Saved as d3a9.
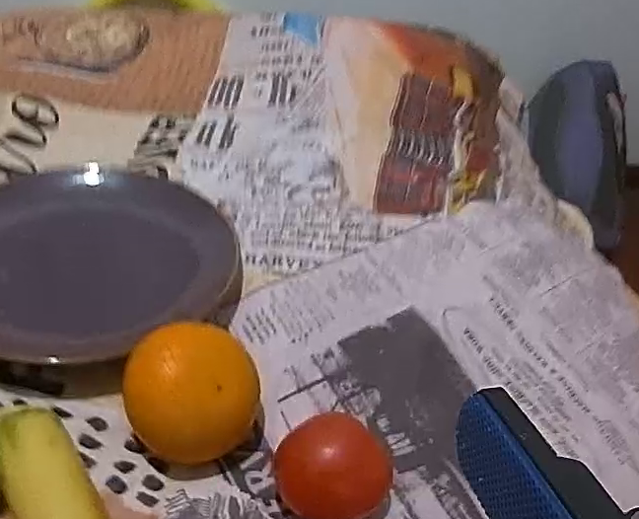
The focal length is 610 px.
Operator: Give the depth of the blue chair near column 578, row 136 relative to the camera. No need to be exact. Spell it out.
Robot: one hundred thirty-one centimetres
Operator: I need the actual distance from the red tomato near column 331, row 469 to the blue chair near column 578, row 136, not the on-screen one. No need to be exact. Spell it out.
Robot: one hundred twenty-nine centimetres
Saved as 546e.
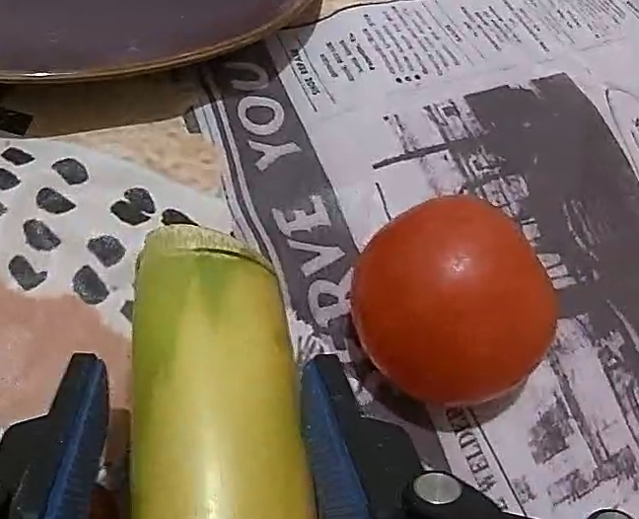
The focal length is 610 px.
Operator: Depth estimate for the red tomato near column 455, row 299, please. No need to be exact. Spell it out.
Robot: thirteen centimetres
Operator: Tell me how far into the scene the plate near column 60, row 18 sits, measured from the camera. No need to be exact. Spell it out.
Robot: twenty centimetres
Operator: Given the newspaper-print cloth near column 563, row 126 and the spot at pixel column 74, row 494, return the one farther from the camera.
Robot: the newspaper-print cloth near column 563, row 126
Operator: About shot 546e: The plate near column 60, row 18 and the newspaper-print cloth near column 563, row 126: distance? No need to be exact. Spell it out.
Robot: nineteen centimetres
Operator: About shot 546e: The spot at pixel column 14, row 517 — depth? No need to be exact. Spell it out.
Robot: seven centimetres
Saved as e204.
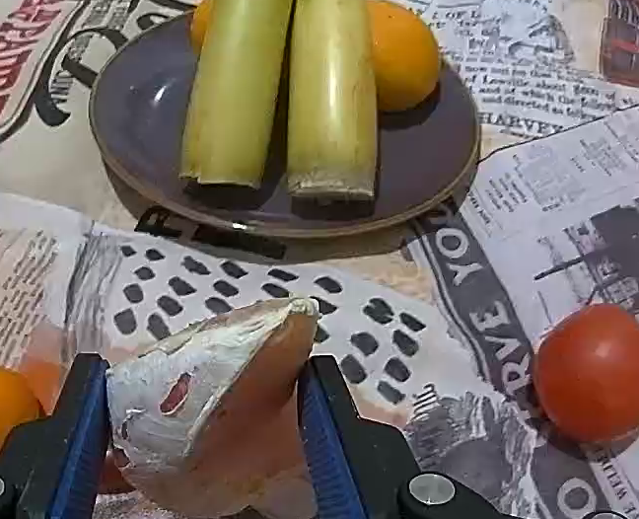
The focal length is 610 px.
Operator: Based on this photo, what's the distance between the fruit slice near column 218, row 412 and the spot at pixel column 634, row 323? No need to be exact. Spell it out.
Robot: sixteen centimetres
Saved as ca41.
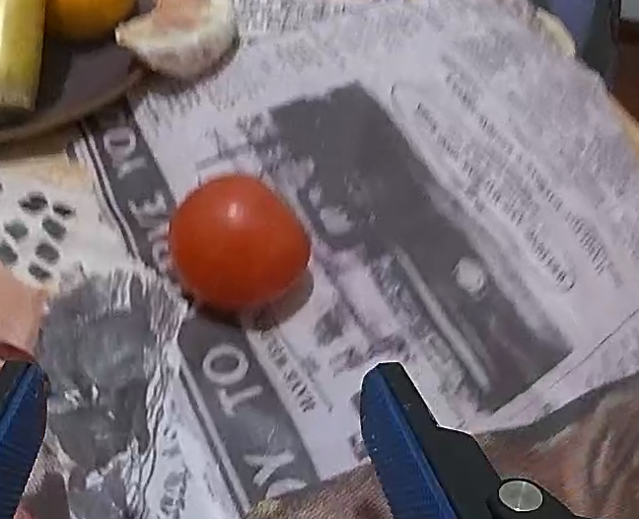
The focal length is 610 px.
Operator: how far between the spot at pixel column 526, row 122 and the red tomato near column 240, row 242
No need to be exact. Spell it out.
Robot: eighteen centimetres
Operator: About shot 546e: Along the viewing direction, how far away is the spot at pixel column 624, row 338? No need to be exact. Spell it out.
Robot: seventeen centimetres
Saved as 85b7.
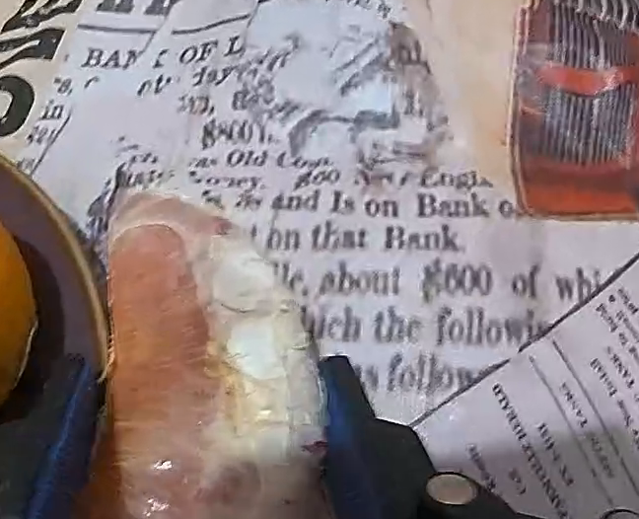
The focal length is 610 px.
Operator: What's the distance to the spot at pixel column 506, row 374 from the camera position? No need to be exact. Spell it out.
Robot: thirteen centimetres
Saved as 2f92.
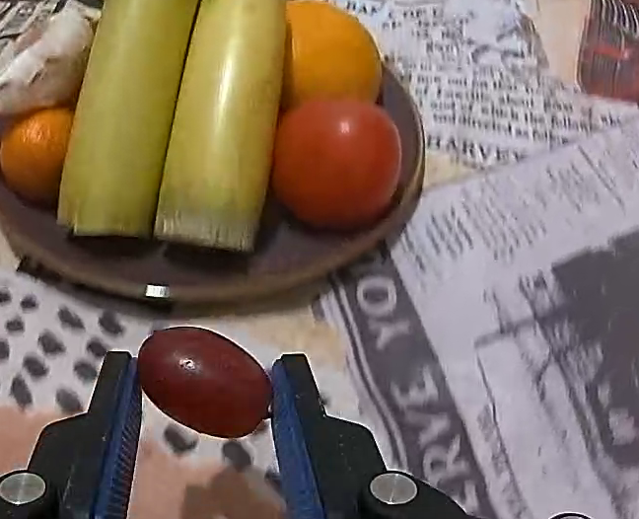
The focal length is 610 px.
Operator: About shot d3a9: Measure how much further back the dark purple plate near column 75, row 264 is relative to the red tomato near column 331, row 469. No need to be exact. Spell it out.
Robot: eleven centimetres
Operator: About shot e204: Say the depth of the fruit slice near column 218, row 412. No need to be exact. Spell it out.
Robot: eleven centimetres
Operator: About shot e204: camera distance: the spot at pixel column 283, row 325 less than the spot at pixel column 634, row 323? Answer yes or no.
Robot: yes
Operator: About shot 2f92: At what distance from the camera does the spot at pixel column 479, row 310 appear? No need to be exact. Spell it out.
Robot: twenty-two centimetres
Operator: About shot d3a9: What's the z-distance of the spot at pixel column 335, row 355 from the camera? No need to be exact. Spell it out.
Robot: thirty-two centimetres
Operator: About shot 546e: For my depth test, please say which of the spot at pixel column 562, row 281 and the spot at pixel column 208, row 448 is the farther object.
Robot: the spot at pixel column 562, row 281
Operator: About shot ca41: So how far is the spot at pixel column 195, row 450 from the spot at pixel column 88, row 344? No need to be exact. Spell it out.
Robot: six centimetres
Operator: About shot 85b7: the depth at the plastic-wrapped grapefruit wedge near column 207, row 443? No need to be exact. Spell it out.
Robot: ten centimetres
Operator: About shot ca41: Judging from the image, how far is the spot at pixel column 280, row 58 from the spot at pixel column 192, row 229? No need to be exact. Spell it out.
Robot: fourteen centimetres
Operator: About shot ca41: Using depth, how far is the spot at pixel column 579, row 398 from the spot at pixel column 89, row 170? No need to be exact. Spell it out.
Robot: twenty-two centimetres
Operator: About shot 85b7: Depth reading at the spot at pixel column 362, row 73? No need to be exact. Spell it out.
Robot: seventeen centimetres
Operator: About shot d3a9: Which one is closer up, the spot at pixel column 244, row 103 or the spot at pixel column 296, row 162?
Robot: the spot at pixel column 296, row 162
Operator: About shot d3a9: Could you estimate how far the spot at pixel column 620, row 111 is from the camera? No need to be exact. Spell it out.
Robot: one hundred thirty-four centimetres
